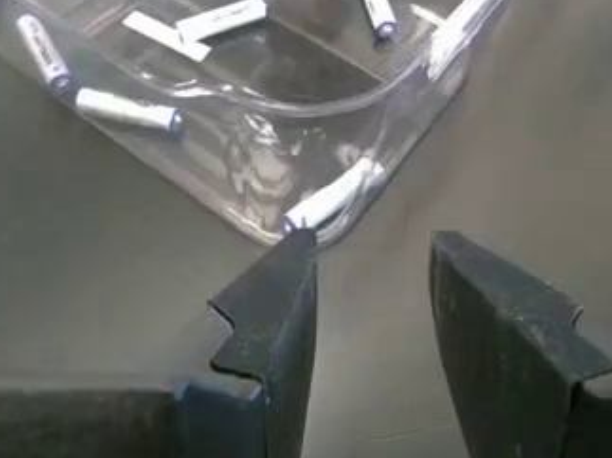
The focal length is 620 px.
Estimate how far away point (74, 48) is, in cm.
28.1
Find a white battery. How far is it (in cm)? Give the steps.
Location: (245, 12)
Opposite edges: (178, 34), (267, 5)
Size in the image = √((267 − 178)² + (34 − 5)²) = 94 px
Real size ≈ 4.4 cm
Distance from the camera = focal length × real size ÷ size in the image = 620 × 4.4 ÷ 94 = 29.0 cm
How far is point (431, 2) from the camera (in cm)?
31.4
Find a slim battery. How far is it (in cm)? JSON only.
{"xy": [35, 36], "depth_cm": 27.4}
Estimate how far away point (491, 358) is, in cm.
7.6
